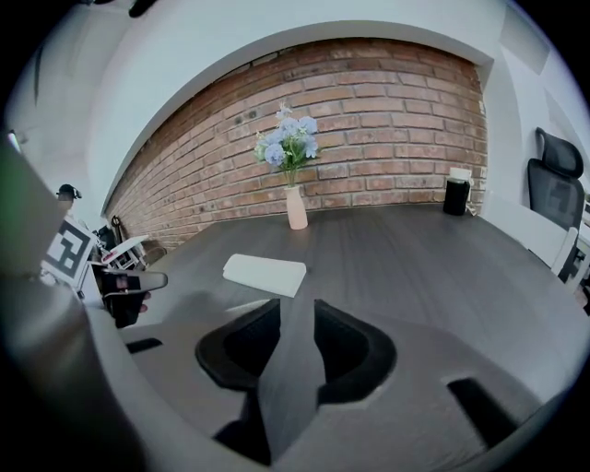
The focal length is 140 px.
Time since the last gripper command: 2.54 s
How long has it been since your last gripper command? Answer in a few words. 2.54 s
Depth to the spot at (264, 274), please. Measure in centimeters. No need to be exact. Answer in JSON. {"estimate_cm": 23}
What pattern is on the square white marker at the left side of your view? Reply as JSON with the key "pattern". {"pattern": "black and white blocky squares"}
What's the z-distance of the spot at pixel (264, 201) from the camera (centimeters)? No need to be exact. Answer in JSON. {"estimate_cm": 62}
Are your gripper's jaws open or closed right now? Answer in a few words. They are open
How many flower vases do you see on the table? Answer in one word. One
